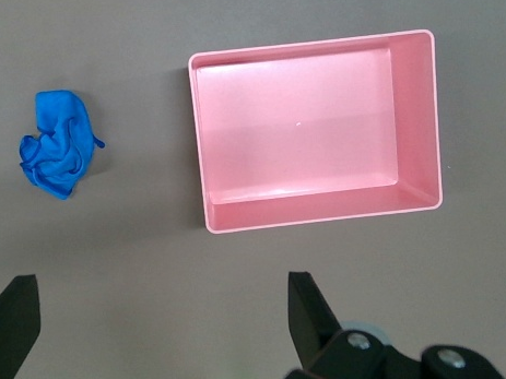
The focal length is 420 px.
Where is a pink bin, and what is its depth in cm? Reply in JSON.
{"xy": [316, 131], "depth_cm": 64.8}
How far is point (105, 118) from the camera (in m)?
0.650
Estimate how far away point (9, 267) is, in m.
0.674
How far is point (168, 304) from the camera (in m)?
0.680
